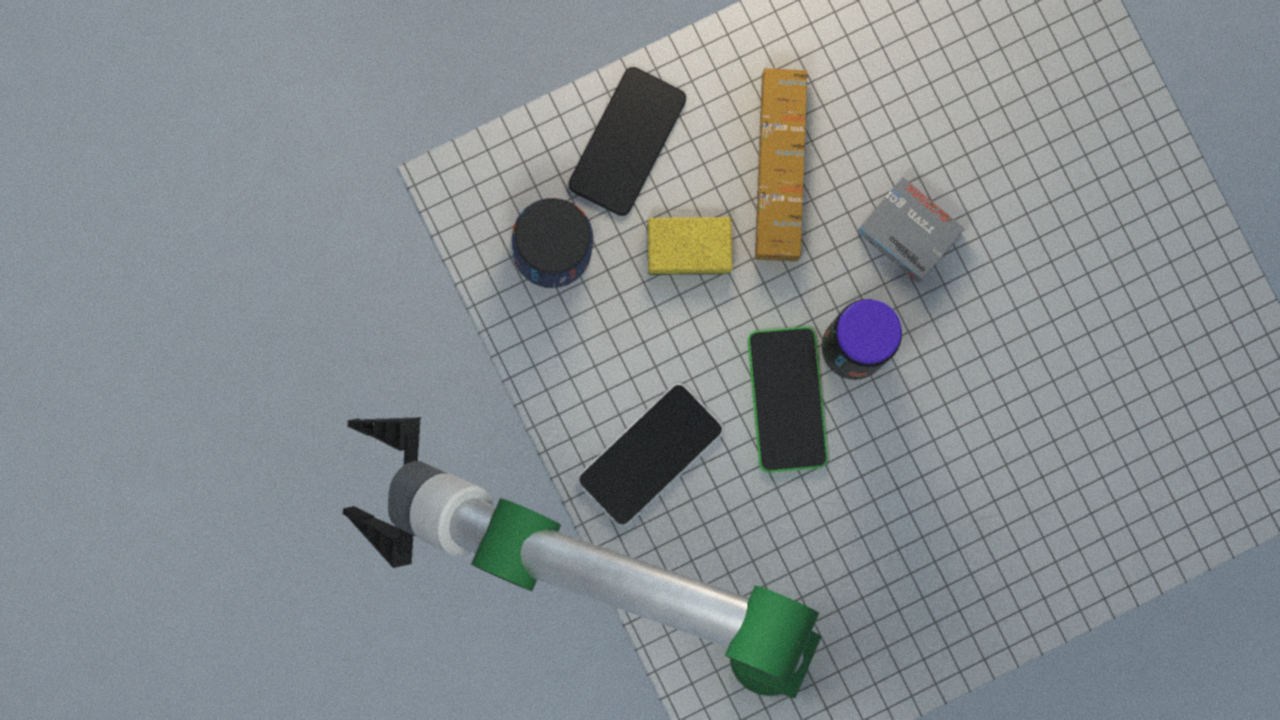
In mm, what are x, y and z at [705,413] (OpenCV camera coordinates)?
(69, 56, 3063)

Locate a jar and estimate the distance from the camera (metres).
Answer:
(861, 339), 2.935 metres

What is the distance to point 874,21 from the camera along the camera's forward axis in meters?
3.125

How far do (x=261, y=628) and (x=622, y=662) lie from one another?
1.588 feet

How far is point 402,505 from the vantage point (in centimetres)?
279.3

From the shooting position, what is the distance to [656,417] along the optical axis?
3061mm

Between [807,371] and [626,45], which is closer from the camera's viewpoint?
[807,371]

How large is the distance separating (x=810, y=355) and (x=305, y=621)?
109.3cm

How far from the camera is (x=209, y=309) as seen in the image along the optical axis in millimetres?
3938

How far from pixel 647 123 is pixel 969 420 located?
46.3 centimetres

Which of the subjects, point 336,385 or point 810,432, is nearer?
point 810,432

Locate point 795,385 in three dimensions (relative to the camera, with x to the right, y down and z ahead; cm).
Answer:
(16.4, 2.7, 307.0)

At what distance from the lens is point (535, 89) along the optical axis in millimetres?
3988

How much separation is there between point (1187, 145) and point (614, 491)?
71.8 cm

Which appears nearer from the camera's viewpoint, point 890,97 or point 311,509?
point 890,97

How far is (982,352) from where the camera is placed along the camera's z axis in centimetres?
309.0

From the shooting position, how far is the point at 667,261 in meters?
3.059

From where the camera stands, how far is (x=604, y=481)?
3.051 meters
